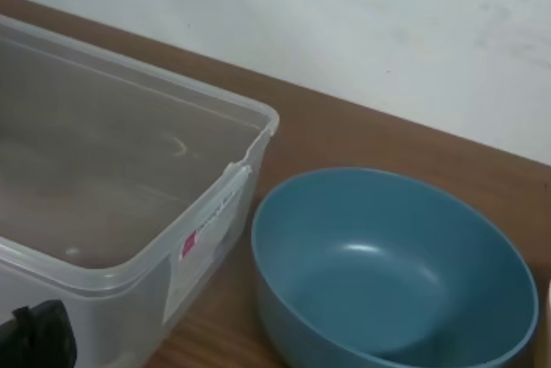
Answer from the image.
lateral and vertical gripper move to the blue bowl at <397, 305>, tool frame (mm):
right: 53; down: 175
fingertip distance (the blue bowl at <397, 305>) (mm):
269
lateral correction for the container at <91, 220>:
left
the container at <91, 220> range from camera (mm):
357
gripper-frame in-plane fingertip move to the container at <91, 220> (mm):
left: 161; down: 128
